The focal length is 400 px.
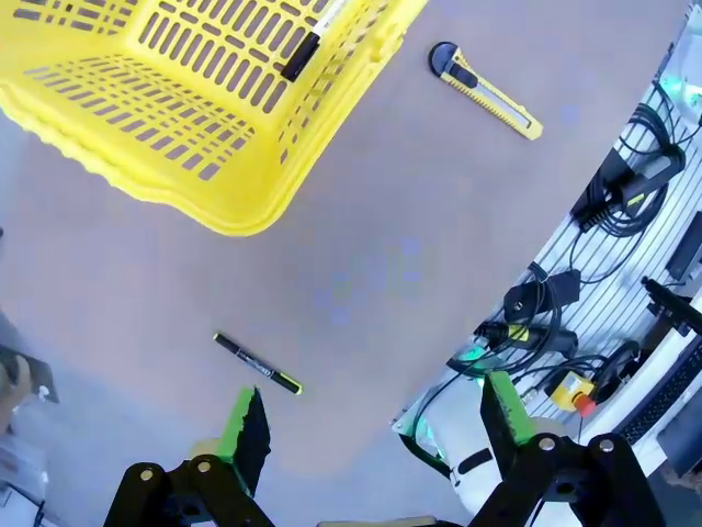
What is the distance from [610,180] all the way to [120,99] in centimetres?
66.4

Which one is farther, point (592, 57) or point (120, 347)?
point (120, 347)

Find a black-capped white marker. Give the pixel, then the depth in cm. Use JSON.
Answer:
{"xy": [313, 43], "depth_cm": 32.2}

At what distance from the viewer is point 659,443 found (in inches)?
30.62

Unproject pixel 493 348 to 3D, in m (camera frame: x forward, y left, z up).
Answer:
(0.650, -0.250, -0.142)

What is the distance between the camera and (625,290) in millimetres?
656

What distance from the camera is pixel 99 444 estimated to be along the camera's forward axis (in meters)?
1.427

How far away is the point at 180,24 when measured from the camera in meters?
0.307

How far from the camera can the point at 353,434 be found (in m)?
0.544

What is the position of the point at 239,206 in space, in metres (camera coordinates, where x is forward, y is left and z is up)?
(0.215, 0.061, 0.033)

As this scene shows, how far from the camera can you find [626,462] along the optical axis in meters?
0.073

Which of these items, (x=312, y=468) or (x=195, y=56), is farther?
(x=312, y=468)

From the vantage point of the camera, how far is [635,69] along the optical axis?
1.155 feet

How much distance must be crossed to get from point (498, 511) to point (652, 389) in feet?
3.174

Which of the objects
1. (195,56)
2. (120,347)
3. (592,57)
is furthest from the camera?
(120,347)

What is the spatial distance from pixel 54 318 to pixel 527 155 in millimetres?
631

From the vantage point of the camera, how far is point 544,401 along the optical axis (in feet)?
2.423

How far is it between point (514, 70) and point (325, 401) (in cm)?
46.4
